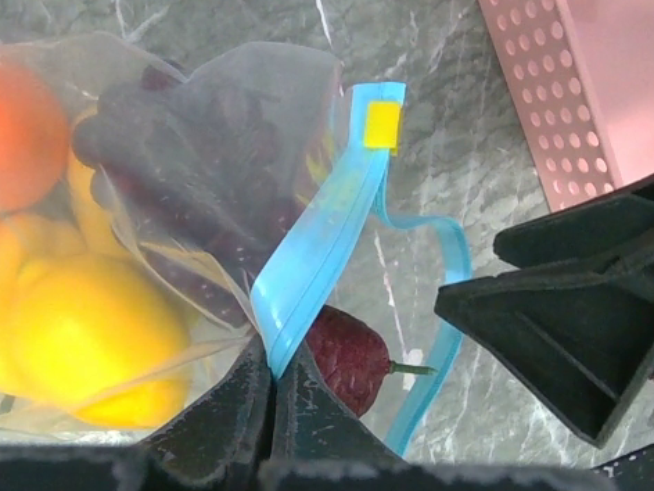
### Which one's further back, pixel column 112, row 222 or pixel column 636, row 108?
Pixel column 636, row 108 is further away.

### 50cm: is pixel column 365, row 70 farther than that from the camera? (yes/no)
No.

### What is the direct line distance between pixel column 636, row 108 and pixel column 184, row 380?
~34.3cm

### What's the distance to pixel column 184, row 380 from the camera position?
Approximately 24.5cm.

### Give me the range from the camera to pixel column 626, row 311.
Somewhere near 18.9cm.

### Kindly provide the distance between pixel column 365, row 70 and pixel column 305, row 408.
About 29.6cm.

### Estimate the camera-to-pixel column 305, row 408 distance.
Depth: 9.3cm.

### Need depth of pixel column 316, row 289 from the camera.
Pixel column 316, row 289 sits about 12.2cm away.

